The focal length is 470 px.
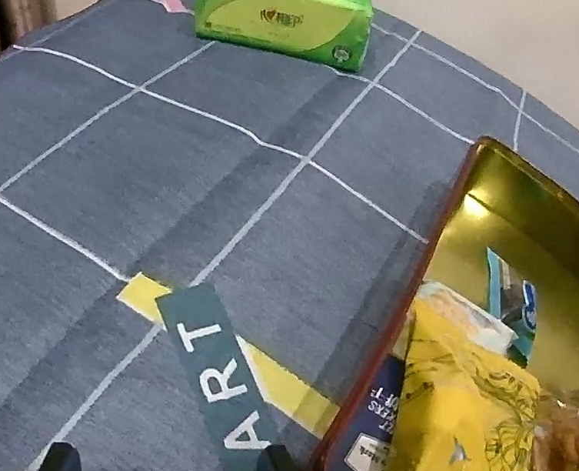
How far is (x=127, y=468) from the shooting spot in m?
0.152

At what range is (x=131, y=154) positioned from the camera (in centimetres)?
25.7

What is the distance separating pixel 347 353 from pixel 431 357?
0.050m

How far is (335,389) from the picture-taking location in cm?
19.5

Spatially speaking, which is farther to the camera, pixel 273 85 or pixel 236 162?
pixel 273 85

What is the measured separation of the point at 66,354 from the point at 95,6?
34.7 cm

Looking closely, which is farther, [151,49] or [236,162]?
[151,49]

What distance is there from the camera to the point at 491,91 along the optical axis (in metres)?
0.424

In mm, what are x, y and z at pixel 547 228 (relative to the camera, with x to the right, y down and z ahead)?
(173, -13, 281)

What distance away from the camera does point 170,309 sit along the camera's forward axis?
19.8 cm

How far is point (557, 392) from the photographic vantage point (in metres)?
0.227

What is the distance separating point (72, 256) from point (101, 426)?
0.085m

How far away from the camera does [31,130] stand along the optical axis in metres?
0.256

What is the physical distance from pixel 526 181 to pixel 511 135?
130mm

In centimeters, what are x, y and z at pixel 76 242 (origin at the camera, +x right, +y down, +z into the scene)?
(-10.1, 0.1, 21.1)

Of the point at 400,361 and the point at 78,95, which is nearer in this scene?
the point at 400,361

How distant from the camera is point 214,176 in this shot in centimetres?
25.7

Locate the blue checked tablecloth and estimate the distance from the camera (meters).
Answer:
(22, 259), 0.198 meters
